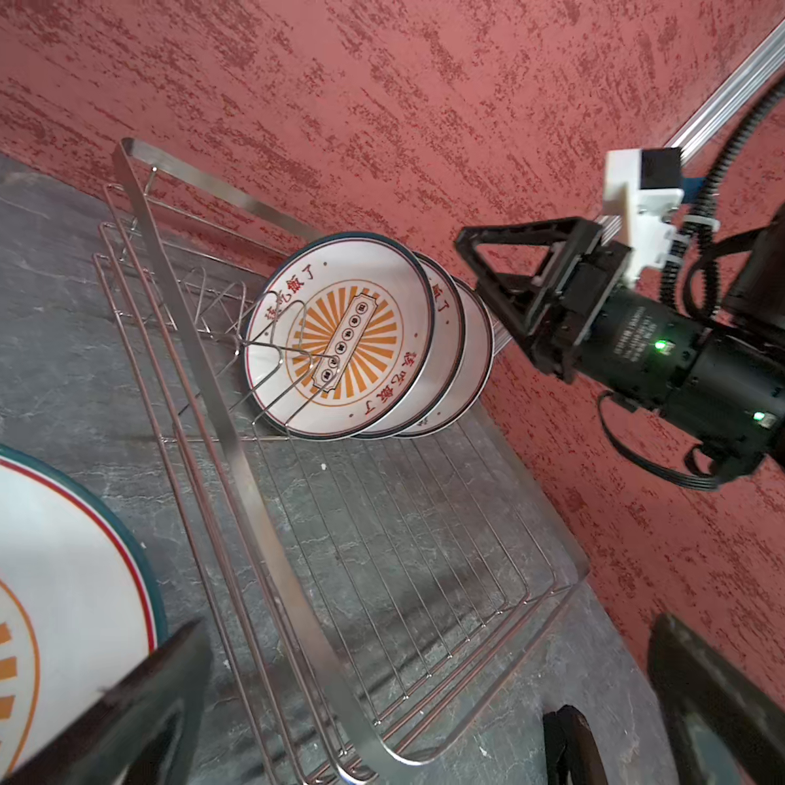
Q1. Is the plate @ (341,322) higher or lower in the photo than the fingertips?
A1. higher

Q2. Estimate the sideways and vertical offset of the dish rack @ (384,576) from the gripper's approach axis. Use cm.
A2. left: 3.5 centimeters, down: 21.5 centimeters

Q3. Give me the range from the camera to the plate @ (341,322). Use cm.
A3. roughly 39.3 centimeters

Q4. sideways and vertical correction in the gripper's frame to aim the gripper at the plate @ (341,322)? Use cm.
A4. left: 7.4 centimeters, down: 3.8 centimeters

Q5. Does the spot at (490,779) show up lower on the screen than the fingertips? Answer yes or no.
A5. yes

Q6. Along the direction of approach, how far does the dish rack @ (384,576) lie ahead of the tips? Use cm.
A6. roughly 21.0 centimeters

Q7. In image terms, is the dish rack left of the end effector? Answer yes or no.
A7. yes

